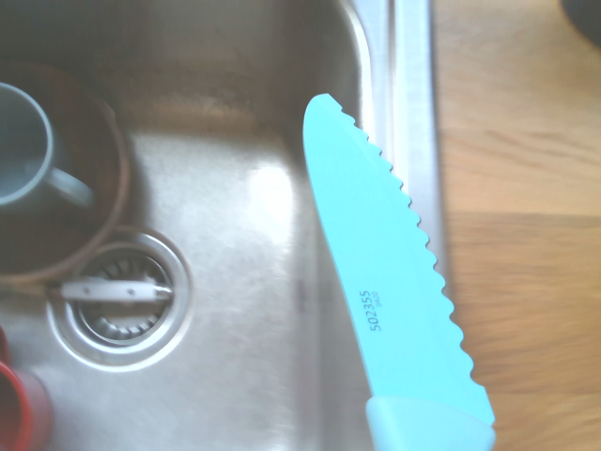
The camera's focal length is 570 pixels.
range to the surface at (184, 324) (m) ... 0.480
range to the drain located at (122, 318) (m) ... 0.491
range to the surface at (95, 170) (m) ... 0.471
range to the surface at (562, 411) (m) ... 0.316
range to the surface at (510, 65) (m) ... 0.358
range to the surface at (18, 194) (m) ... 0.398
